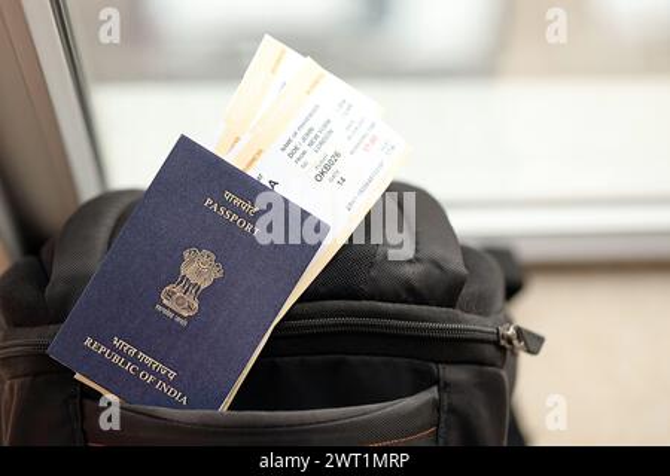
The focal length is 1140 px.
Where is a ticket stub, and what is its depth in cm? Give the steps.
Pixel: (320, 156)
Edge pixels: (234, 391), (308, 58)
Span in the image = √((308 − 234)² + (391 − 58)²) = 341 px
Actual span ≈ 17.3 cm
Depth = focal length × actual span / span in the image = 1140 × 17.3 / 341 = 57.8 cm
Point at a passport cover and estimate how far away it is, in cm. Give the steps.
Pixel: (185, 287)
Edge pixels: (119, 397), (253, 180)
Span in the image = √((253 − 119)² + (397 − 180)²) = 255 px
Actual span ≈ 12.6 cm
Depth = focal length × actual span / span in the image = 1140 × 12.6 / 255 = 56.3 cm
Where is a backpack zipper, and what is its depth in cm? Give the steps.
Pixel: (416, 329)
Edge pixels: (282, 323), (541, 338)
Span in the image = √((541 − 282)² + (338 − 323)²) = 259 px
Actual span ≈ 13.1 cm
Depth = focal length × actual span / span in the image = 1140 × 13.1 / 259 = 57.7 cm
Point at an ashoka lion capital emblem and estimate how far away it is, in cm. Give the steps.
Pixel: (191, 281)
Edge pixels: (173, 310), (210, 252)
Span in the image = √((210 − 173)² + (310 − 252)²) = 69 px
Actual span ≈ 3.4 cm
Depth = focal length × actual span / span in the image = 1140 × 3.4 / 69 = 56.2 cm
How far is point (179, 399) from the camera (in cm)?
57.0
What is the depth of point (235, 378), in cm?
56.8
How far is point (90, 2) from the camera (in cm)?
63.8
